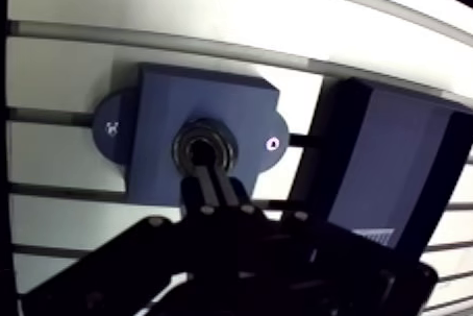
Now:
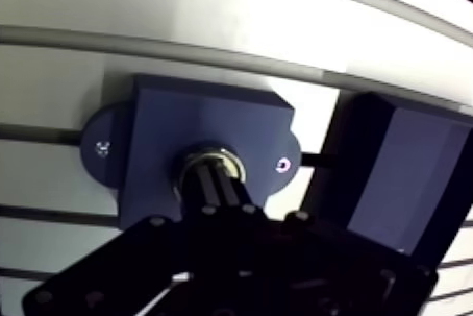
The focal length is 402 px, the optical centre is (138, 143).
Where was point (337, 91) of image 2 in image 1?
[321, 77]
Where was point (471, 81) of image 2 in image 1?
[450, 69]
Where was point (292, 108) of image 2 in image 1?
[277, 90]
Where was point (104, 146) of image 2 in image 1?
[113, 126]
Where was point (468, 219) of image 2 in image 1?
[452, 202]
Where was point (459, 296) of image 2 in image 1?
[457, 280]
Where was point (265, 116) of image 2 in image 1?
[254, 98]
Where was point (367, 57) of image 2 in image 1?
[347, 47]
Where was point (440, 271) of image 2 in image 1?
[431, 253]
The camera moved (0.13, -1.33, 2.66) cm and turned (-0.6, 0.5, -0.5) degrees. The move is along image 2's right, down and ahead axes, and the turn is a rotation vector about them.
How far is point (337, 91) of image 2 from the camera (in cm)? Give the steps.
Match in image 1: (321, 77)
Lens distortion: too large to triangulate
Estimated depth ~ 20.1 cm
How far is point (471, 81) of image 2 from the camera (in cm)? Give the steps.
Match in image 1: (450, 69)
Lens distortion: too large to triangulate
Estimated depth ~ 20.6 cm
